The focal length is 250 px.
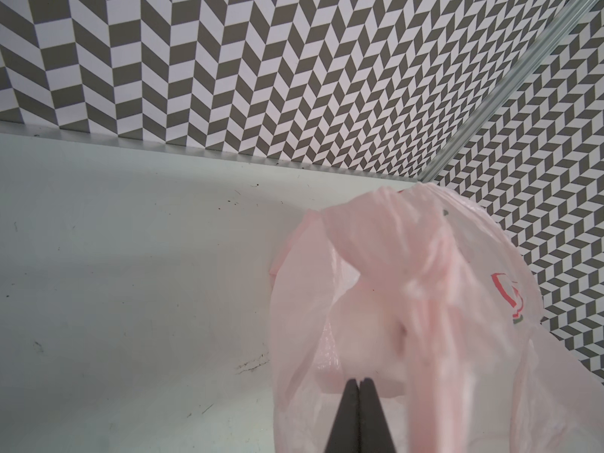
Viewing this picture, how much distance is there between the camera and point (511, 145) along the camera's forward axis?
0.549m

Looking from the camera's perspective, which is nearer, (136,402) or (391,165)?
(136,402)

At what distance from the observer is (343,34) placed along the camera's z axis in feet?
1.189

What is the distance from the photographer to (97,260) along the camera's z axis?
27.2 cm

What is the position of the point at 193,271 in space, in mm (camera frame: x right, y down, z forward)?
(-114, 47, 297)

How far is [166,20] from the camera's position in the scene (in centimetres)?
30.1

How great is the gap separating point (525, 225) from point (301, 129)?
0.565 meters

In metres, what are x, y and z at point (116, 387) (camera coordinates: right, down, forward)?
(-0.141, 0.118, 0.220)

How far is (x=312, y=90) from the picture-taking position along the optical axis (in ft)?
1.340

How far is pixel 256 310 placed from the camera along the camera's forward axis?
296 millimetres

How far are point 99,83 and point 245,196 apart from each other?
17.7 cm

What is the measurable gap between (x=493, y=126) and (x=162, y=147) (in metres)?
0.706

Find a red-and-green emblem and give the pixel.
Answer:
(510, 298)

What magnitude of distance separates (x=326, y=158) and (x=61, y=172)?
1.230ft

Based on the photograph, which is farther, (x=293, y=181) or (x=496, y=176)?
(x=496, y=176)

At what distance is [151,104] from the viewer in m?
0.354

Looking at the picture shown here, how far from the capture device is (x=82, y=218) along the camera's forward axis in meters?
0.291

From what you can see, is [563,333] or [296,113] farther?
[563,333]
